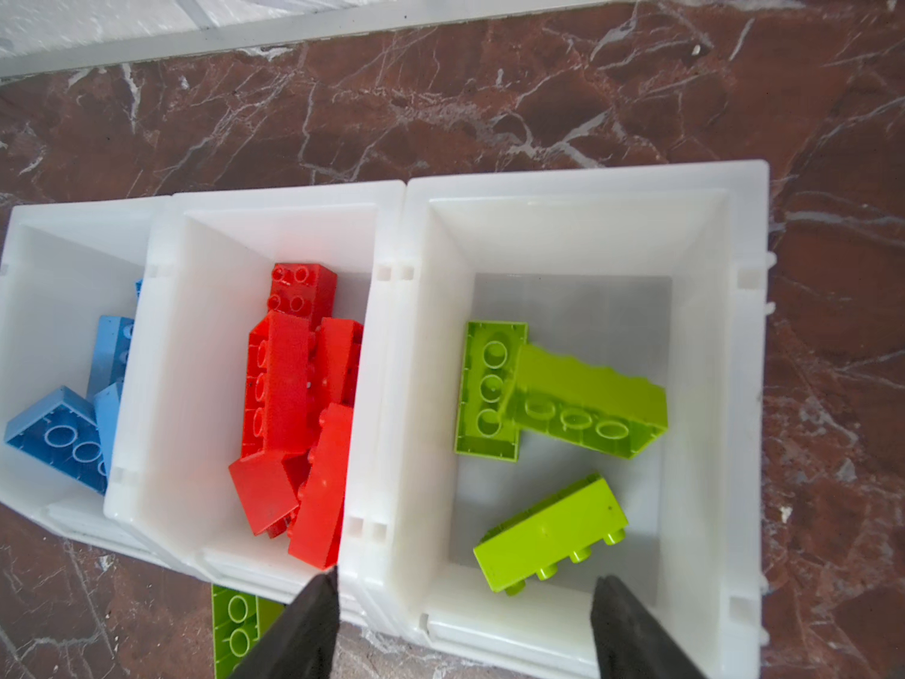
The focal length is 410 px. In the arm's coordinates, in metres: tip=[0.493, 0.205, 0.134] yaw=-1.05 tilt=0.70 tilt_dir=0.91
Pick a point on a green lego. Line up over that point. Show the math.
Green lego: at (553, 533)
Where the gripper would land: (514, 521)
Offset right in the image ~ 0.015 m
Offset up in the image ~ -0.004 m
Image right, in the arm's axes = (cos(yaw), sin(yaw)) = (cos(-1.05), sin(-1.05)) = (0.498, -0.867)
Image up, in the arm's axes = (-sin(yaw), cos(yaw)) = (0.867, 0.498)
Move = offset right * image right + offset up * image up = 0.015 * (0.498, -0.867) + (-0.004) * (0.867, 0.498) = (0.004, -0.015) m
Goal = tip + move = (0.493, 0.205) + (0.004, -0.015) = (0.497, 0.190) m
Distance to move = sqrt(0.004**2 + (-0.015)**2) = 0.016 m
Lined up to begin with (within 0.02 m)? 0.016 < 0.02, so yes
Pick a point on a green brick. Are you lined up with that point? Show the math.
Green brick: at (596, 408)
Where the gripper would land: (514, 521)
Offset right in the image ~ 0.035 m
Offset up in the image ~ 0.043 m
Image right, in the arm's axes = (cos(yaw), sin(yaw)) = (cos(-1.05), sin(-1.05)) = (0.498, -0.867)
Image up, in the arm's axes = (-sin(yaw), cos(yaw)) = (0.867, 0.498)
Move = offset right * image right + offset up * image up = 0.035 * (0.498, -0.867) + 0.043 * (0.867, 0.498) = (0.055, -0.009) m
Goal = tip + move = (0.493, 0.205) + (0.055, -0.009) = (0.548, 0.196) m
Distance to move = sqrt(0.055**2 + (-0.009)**2) = 0.056 m
Lined up (within 0.02 m)? 0.056 >= 0.02, so no
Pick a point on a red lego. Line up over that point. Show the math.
Red lego: at (317, 528)
Where the gripper would land: (514, 521)
Offset right in the image ~ -0.081 m
Offset up in the image ~ -0.002 m
Image right, in the arm's axes = (cos(yaw), sin(yaw)) = (cos(-1.05), sin(-1.05)) = (0.498, -0.867)
Image up, in the arm's axes = (-sin(yaw), cos(yaw)) = (0.867, 0.498)
Move = offset right * image right + offset up * image up = -0.081 * (0.498, -0.867) + (-0.002) * (0.867, 0.498) = (-0.042, 0.069) m
Goal = tip + move = (0.493, 0.205) + (-0.042, 0.069) = (0.451, 0.274) m
Distance to move = sqrt((-0.042)**2 + 0.069**2) = 0.081 m
Lined up to begin with (within 0.02 m)? 0.081 >= 0.02, so no
